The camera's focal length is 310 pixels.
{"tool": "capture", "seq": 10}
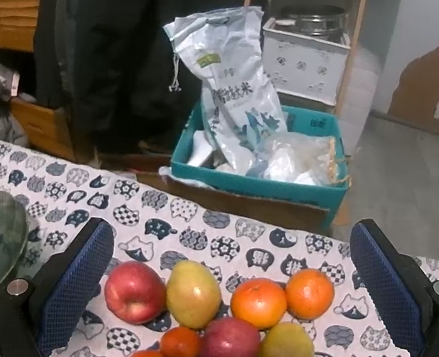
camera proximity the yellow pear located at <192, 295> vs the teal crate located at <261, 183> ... yellow pear
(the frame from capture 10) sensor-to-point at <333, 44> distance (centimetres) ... 65.9
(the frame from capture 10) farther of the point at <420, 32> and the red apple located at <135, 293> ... point at <420, 32>
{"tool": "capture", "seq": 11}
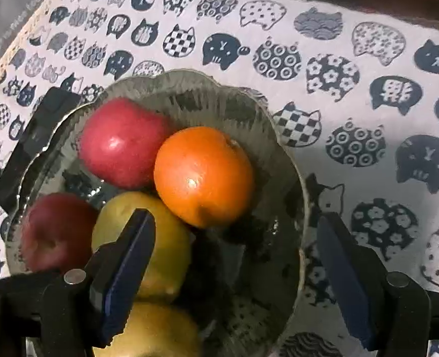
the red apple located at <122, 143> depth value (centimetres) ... 20.2
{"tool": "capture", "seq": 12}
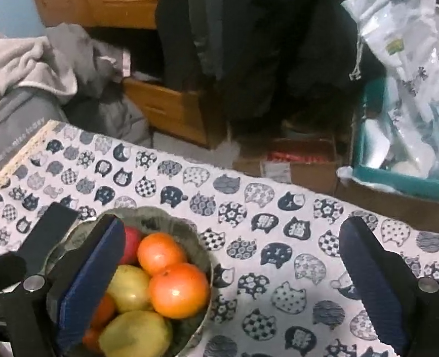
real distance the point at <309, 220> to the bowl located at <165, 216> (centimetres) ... 20.8
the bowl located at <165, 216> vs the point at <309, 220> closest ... point at <309, 220>
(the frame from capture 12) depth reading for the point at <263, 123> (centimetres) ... 93.4
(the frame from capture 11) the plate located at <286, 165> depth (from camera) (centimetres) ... 16.9
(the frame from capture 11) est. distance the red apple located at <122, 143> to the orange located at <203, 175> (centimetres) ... 6.5
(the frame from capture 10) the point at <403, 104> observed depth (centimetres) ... 146.1
